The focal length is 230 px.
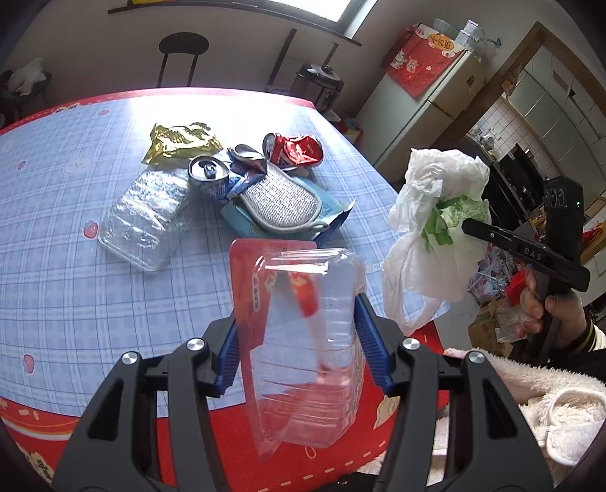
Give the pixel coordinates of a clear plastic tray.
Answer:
[147,215]

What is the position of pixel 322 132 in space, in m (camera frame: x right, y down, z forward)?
(0.046, -0.268, 0.520)

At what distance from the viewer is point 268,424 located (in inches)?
3.80

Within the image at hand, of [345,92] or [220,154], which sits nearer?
[220,154]

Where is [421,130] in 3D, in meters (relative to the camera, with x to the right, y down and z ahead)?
(0.863, -0.820, 1.398)

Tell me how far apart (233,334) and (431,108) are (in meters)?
1.689

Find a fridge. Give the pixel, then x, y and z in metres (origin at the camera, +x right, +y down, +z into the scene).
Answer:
(427, 98), at (0.817, -0.944, 1.153)

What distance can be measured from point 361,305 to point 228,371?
0.217 feet

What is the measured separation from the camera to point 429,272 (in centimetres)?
21.3

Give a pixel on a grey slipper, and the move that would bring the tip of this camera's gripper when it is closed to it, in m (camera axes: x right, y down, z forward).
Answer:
[279, 204], offset (-0.029, -0.083, 0.161)

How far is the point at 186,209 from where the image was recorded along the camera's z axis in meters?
0.274

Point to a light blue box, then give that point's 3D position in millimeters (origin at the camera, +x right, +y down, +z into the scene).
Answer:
(329, 204), at (39, -57, 347)

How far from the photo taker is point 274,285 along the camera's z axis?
0.100 m

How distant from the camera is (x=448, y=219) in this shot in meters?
0.198

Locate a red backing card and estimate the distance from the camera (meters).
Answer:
[247, 296], 0.097 meters

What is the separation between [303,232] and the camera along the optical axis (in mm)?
285

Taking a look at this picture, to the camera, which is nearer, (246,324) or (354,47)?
(246,324)

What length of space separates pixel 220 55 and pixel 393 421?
62.36 inches

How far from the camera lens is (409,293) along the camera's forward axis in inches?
13.98

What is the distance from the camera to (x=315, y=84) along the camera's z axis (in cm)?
104.0

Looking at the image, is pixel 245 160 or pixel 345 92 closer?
pixel 245 160

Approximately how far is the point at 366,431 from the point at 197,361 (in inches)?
11.09

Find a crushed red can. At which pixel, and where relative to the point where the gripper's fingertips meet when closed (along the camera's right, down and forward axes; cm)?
[295,150], offset (-1.3, -20.1, 26.5)
